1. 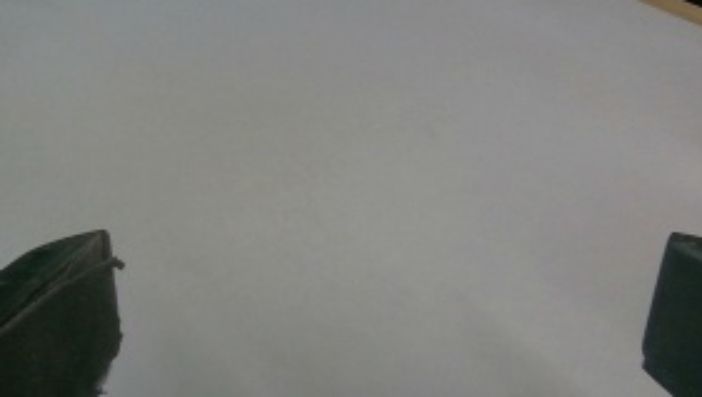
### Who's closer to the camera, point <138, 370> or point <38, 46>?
Point <138, 370>

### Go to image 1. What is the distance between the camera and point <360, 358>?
16.5 centimeters

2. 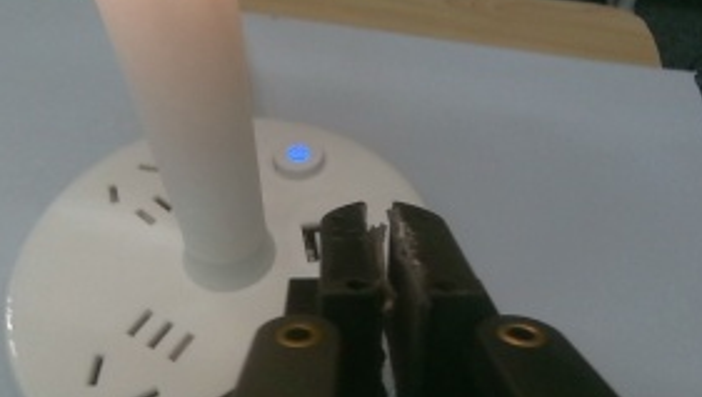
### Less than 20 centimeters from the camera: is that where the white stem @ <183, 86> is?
Yes

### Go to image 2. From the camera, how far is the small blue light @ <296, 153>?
17.0 centimeters

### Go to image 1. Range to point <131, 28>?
29.4 centimeters

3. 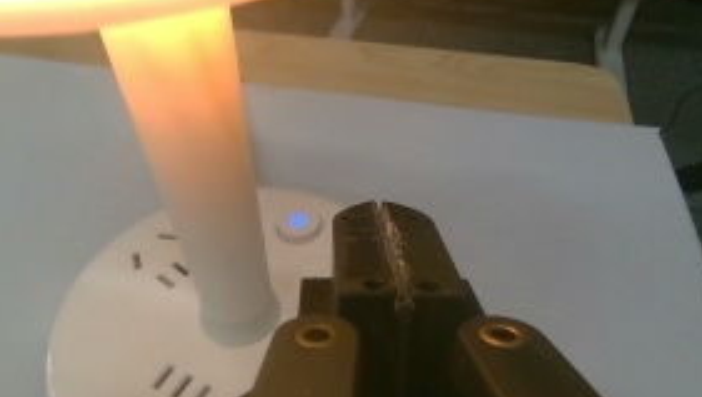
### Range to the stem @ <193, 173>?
11.0 centimeters

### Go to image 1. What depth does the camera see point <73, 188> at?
20.3 centimeters

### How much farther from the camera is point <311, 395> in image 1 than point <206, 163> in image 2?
4.7 centimeters

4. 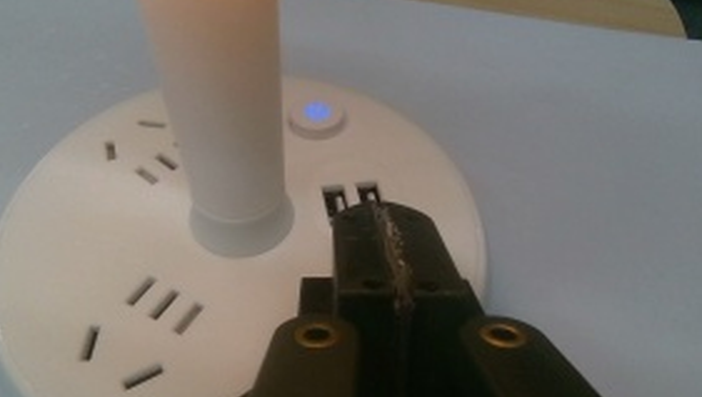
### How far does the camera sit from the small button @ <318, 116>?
15.3 centimeters

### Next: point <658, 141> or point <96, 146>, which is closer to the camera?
Point <96, 146>

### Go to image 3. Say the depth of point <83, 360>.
15.1 centimeters

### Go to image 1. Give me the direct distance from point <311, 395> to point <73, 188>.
12.3 centimeters

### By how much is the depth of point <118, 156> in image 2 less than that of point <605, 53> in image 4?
7.5 centimeters

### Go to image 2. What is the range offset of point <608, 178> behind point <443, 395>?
13.5 centimeters

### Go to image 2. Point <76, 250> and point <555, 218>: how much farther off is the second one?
5.7 centimeters

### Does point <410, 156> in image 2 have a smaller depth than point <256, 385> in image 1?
No

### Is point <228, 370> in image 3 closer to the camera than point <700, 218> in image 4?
Yes

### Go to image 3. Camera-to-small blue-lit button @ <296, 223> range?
19.1 centimeters

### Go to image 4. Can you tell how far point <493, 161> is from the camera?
19.2 centimeters

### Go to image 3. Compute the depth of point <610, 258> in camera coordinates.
22.4 centimeters

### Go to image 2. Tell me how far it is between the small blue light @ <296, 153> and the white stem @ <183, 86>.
8.0 centimeters

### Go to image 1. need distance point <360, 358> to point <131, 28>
22.8 centimeters

